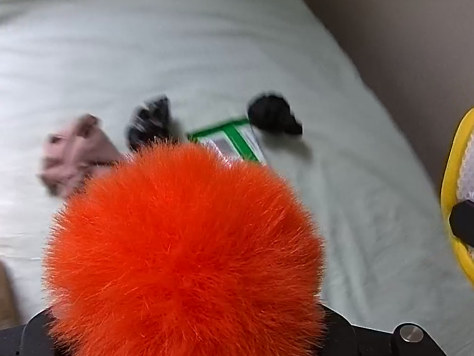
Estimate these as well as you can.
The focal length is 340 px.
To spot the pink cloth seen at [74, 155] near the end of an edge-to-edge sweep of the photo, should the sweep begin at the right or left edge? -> right
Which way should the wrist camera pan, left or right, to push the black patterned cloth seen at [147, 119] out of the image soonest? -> right
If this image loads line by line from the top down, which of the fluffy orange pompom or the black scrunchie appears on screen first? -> the black scrunchie
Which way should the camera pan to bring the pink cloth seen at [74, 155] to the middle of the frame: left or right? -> left
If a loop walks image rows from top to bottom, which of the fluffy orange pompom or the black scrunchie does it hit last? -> the fluffy orange pompom
